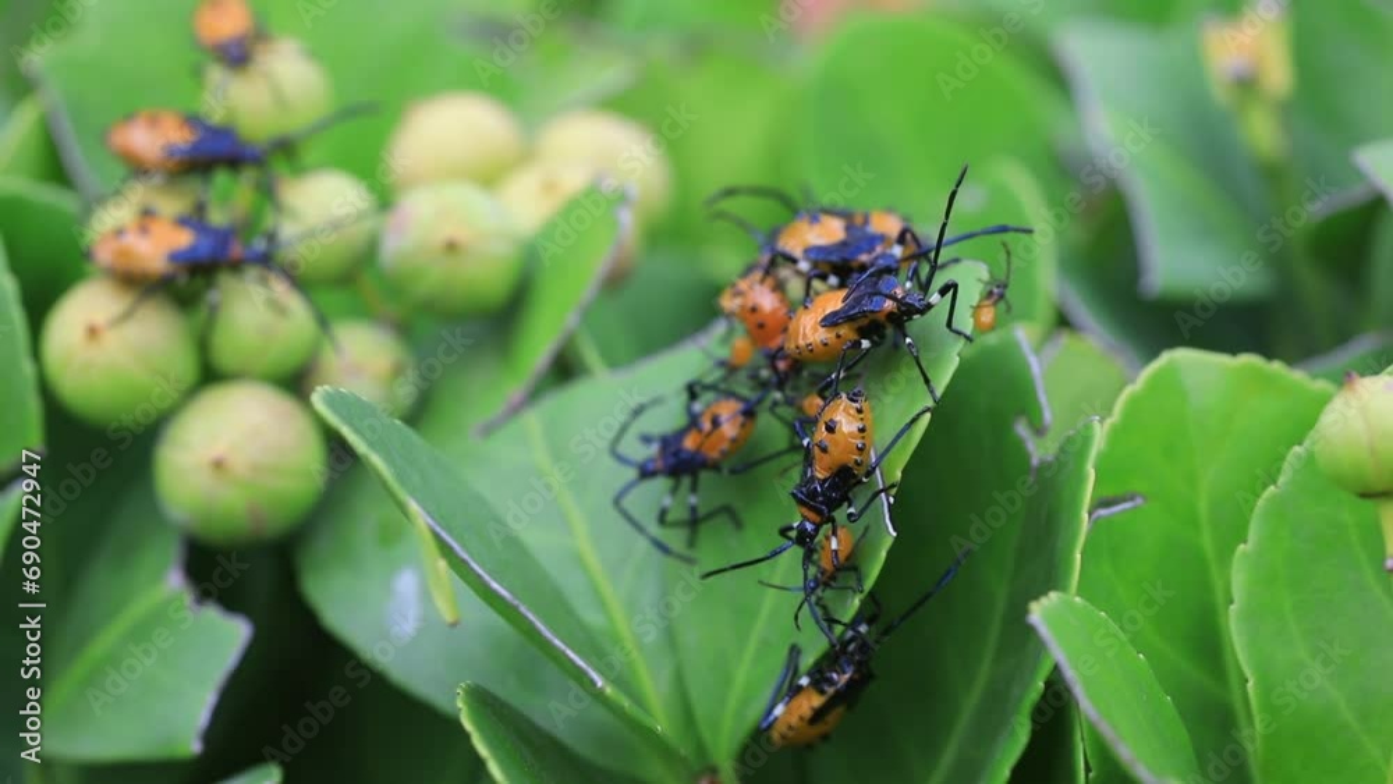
sensor-to-glossy green leaf seen at [135, 642] distance: 11 cm
